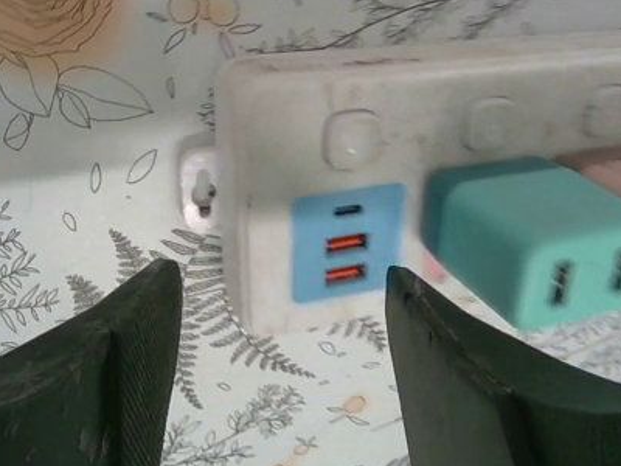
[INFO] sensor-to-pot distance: No pot visible
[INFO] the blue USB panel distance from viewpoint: 17.5 cm
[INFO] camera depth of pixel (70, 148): 16.5 cm
